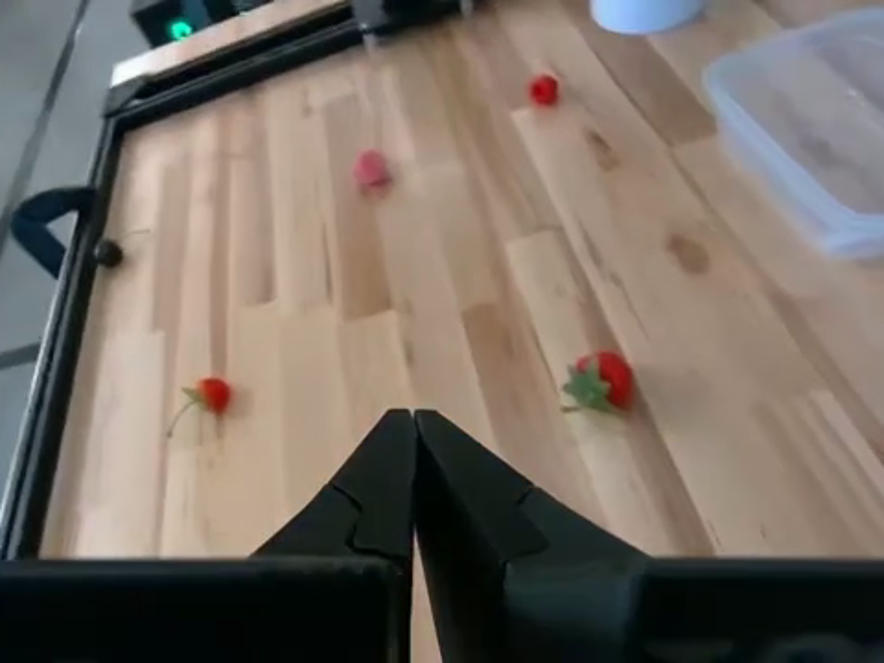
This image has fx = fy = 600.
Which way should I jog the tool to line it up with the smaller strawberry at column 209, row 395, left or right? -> left
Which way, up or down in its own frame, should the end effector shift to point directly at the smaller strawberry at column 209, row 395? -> down
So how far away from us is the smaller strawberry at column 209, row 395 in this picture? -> 42.3 centimeters
